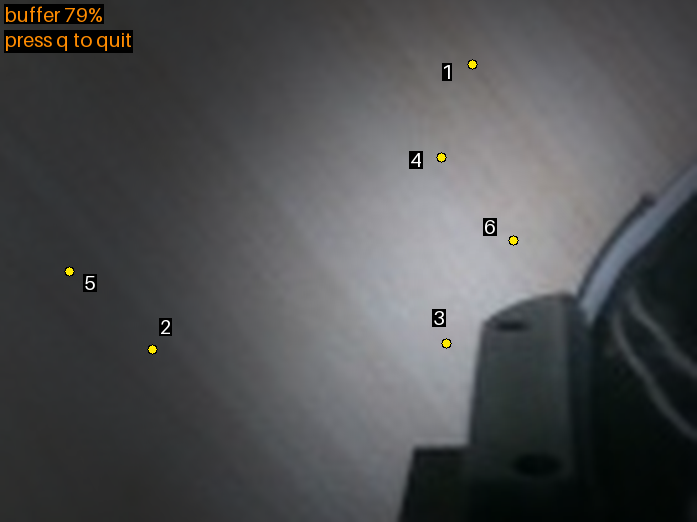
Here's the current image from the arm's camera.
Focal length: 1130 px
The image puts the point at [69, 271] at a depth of 15.0 cm.
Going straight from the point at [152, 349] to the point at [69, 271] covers 1.4 cm.
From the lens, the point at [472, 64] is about 13.2 cm away.
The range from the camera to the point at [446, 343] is 13.6 cm.
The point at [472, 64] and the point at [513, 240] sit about 2.1 cm from each other.
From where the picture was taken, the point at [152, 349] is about 14.7 cm away.
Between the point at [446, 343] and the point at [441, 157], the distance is 2.2 cm.
